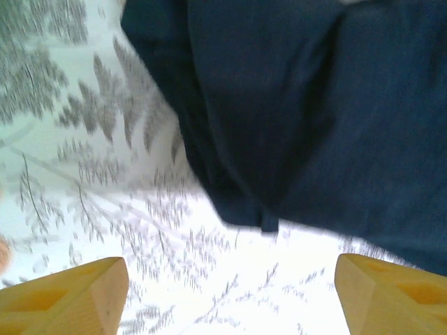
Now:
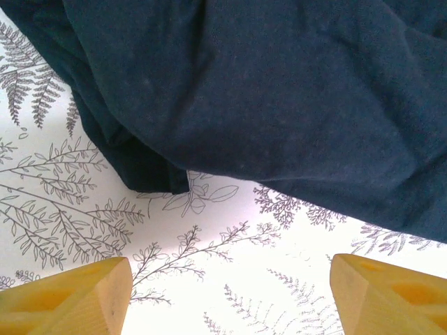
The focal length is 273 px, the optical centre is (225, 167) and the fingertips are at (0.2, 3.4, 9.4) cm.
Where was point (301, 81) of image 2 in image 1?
[416, 144]
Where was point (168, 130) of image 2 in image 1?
[276, 190]
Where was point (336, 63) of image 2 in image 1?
out of view
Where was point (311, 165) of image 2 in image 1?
[412, 233]
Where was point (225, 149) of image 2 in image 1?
[327, 210]
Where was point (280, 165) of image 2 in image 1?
[381, 229]
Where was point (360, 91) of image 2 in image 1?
out of view
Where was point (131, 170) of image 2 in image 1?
[228, 207]
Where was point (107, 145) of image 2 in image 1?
[209, 182]
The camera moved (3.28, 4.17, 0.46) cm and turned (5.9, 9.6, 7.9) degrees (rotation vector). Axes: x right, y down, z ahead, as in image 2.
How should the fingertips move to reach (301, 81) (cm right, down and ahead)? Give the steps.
In image 1: (416, 144)
Lens distortion: small
Without the rotation = (416, 144) rotated by (-5.9, -9.6, -7.9) degrees = (351, 152)
Disparity in y = 152 - 81 = 71 px
Pixels from centre = 152 - 167 = -15 px
Depth = (focal length · move down - pixels from centre · move ahead) / disparity = (273 · 4.17 - (-15) · 0.46) / 71 = (1138.41 - (-6.9)) / 71 = 1145.31 / 71 = 16.1 cm
Right of the camera = (x - centre x) · depth / focal length = (301 - 225) · 16.1 / 273 = 4.5 cm
Down from the camera = (y - centre y) · depth / focal length = (81 - 167) · 16.1 / 273 = -5.1 cm
Offset = (right, down, depth) - fingertips = (4.5, -5.1, 16.1) - (0.2, 3.4, 9.4) = (4.3, -8.5, 6.7) cm
Between the fingers? no
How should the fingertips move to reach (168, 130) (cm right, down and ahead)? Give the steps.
In image 1: (276, 190)
Lens distortion: small
Without the rotation = (276, 190) rotated by (-5.9, -9.6, -7.9) degrees = (235, 214)
Disparity in y = 214 - 130 = 84 px
Pixels from centre = 214 - 167 = 47 px
Depth = (focal length · move down - pixels from centre · move ahead) / disparity = (273 · 4.17 - 47 · 0.46) / 84 = (1138.41 - 21.62) / 84 = 1116.79 / 84 = 13.3 cm
Right of the camera = (x - centre x) · depth / focal length = (168 - 225) · 13.3 / 273 = -2.8 cm
Down from the camera = (y - centre y) · depth / focal length = (130 - 167) · 13.3 / 273 = -1.8 cm
Offset = (right, down, depth) - fingertips = (-2.8, -1.8, 13.3) - (0.2, 3.4, 9.4) = (-3.0, -5.2, 3.9) cm
Between the fingers? no
